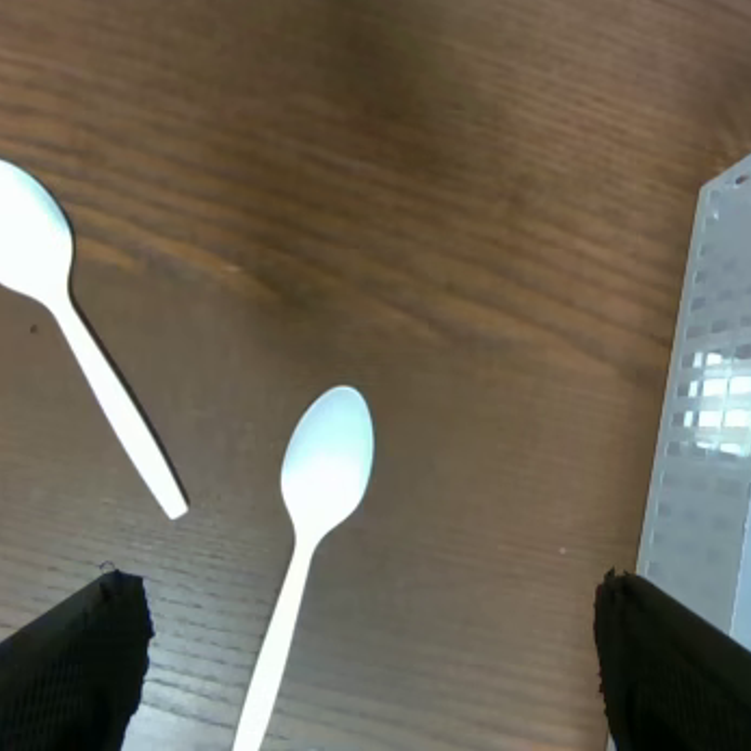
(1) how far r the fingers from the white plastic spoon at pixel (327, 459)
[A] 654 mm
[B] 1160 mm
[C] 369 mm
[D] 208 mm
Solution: [D] 208 mm
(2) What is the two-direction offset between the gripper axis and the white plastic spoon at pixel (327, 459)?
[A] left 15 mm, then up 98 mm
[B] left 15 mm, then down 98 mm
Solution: [B] left 15 mm, then down 98 mm
